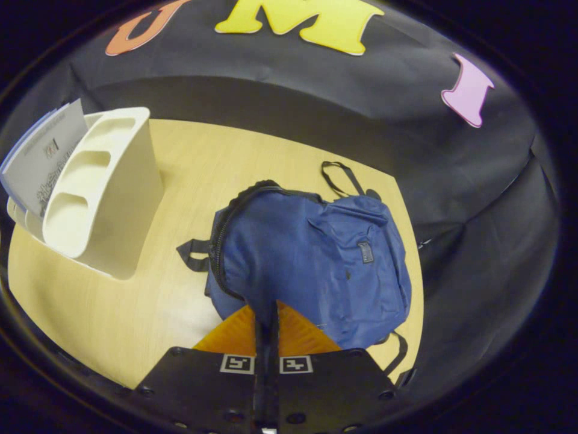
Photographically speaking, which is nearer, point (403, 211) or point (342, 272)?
point (342, 272)

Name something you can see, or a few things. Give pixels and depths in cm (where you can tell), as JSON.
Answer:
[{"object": "bookshelf", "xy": [124, 181], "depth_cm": 18.1}, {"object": "blue schoolbag", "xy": [330, 253], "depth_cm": 32.4}, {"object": "grey book", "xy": [43, 156]}, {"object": "wooden table", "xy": [149, 314], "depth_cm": 22.0}]

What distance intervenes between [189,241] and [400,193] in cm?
65.7

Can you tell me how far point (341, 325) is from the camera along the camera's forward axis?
25.6 cm

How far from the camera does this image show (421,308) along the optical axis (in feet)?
1.293

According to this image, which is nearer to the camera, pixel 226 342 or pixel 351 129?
pixel 226 342

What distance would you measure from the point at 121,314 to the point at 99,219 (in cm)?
20.3

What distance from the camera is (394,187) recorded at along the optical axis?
2.042 feet

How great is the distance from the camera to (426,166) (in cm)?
52.5

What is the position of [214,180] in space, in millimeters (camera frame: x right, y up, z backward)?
(-157, 93, -402)

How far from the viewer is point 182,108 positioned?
44.6 centimetres

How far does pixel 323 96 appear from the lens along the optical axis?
0.400 metres

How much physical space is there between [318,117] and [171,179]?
1.319 ft

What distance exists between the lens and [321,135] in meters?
0.531

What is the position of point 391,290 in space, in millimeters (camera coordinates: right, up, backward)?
(203, -151, -323)

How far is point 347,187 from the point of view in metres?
0.525

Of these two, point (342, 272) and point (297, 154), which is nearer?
point (342, 272)

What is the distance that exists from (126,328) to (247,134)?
23.97 inches
